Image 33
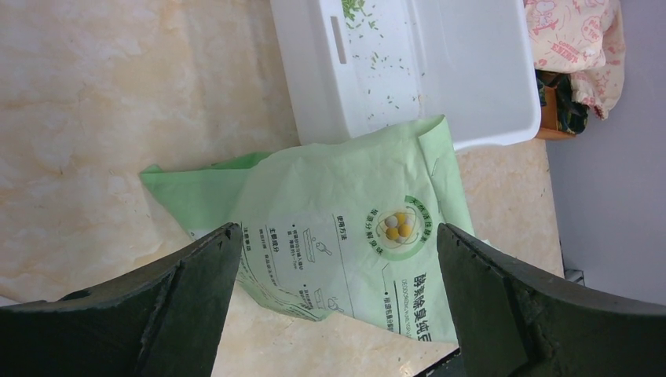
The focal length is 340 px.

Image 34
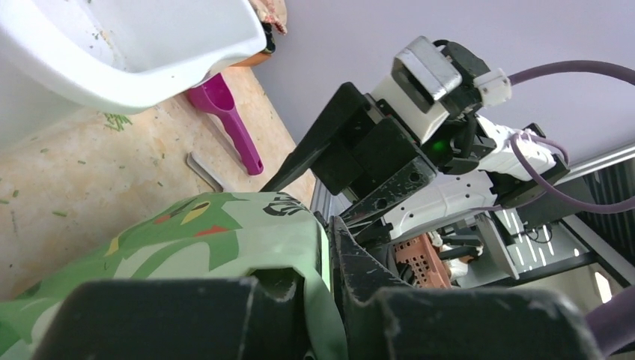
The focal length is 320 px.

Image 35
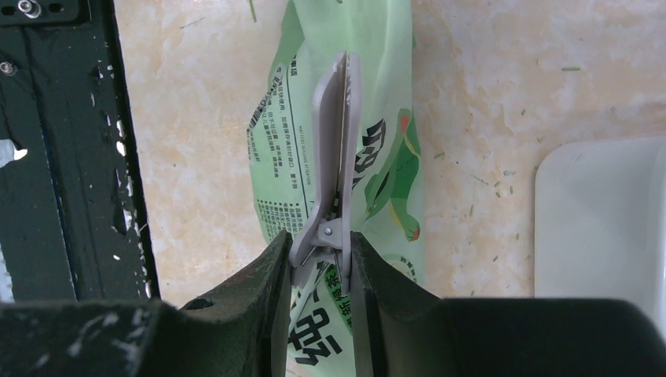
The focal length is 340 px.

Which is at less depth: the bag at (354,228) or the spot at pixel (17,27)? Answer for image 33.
bag at (354,228)
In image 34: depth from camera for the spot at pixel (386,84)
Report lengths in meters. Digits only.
0.258
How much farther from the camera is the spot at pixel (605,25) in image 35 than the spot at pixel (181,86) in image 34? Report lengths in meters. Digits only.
0.093
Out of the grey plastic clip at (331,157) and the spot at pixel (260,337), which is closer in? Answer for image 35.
spot at pixel (260,337)
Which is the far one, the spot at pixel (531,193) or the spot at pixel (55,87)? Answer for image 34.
spot at pixel (531,193)
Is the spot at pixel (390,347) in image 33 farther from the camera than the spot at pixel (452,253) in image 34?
no
